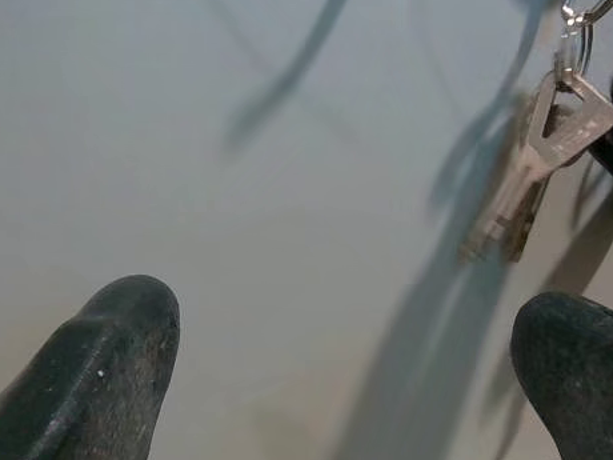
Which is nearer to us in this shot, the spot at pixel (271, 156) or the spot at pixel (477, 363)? The spot at pixel (271, 156) is the nearer one.
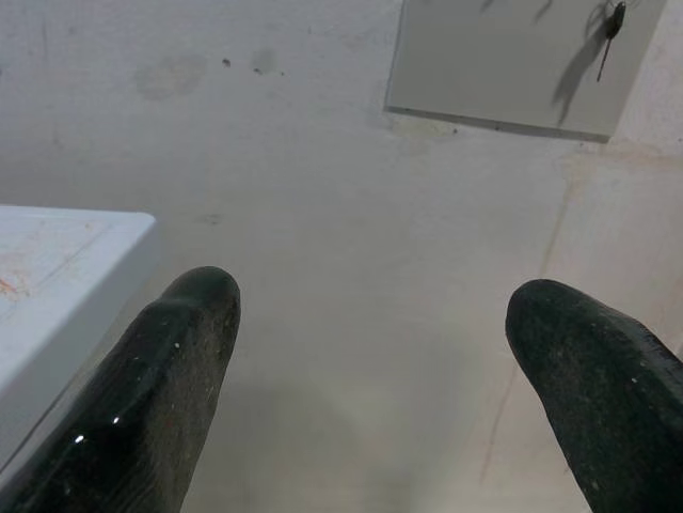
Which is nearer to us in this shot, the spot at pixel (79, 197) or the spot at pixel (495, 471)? The spot at pixel (79, 197) is the nearer one.
